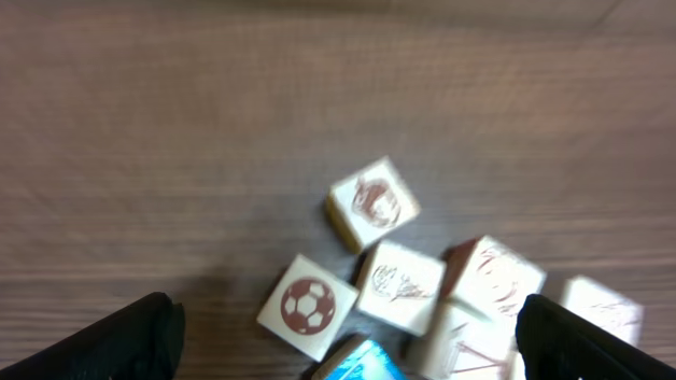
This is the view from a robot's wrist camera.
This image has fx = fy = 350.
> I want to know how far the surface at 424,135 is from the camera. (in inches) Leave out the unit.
7.9
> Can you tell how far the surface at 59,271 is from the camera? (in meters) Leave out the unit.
0.162
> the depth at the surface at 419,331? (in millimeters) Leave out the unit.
137
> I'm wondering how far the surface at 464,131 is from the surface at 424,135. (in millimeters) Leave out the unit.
24
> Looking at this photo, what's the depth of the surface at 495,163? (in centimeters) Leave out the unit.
19.7
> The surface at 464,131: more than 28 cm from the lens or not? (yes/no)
no
